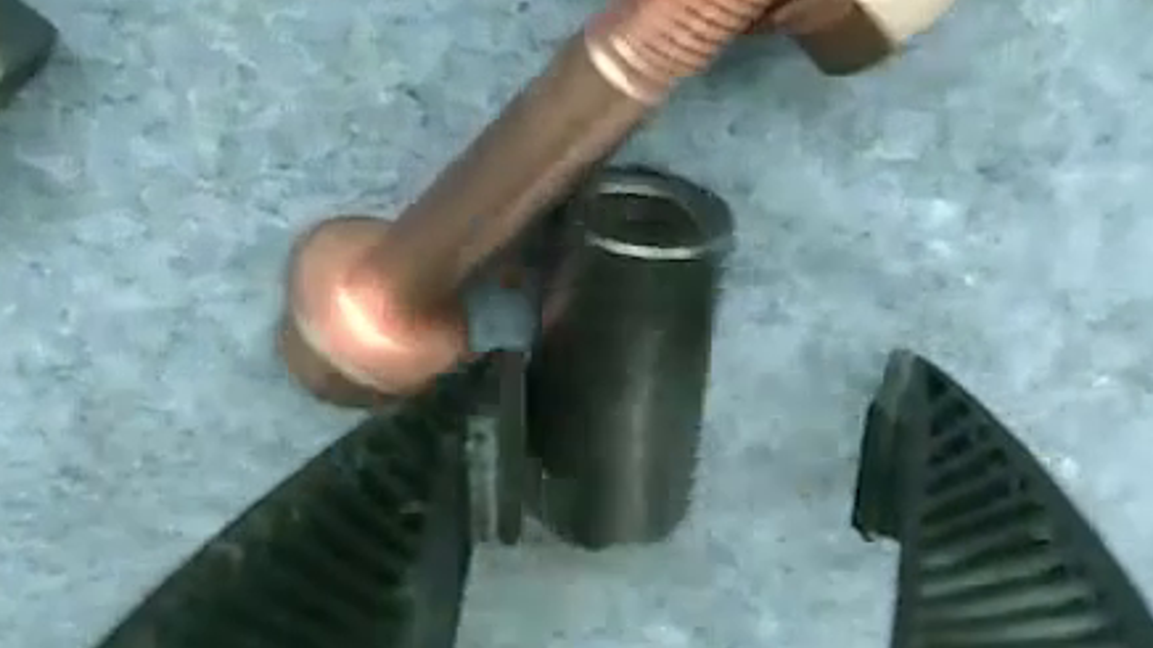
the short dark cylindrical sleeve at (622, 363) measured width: 0.7 inches.
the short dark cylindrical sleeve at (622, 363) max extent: 1.5 inches.
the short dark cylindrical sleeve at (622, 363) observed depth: 4.3 inches.
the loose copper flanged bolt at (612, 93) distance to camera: 3.9 inches.
